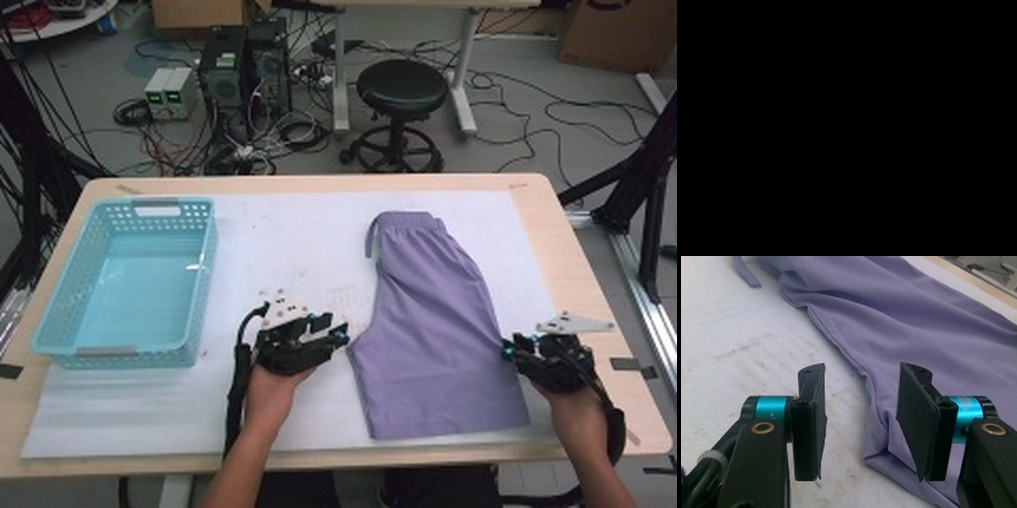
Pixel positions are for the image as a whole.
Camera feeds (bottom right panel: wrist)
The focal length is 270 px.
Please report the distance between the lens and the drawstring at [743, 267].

25.2 cm

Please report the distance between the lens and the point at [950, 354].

24.2 cm

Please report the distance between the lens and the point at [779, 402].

8.4 cm

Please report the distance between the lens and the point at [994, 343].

28.3 cm

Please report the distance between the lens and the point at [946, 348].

24.7 cm

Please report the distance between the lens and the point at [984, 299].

37.4 cm

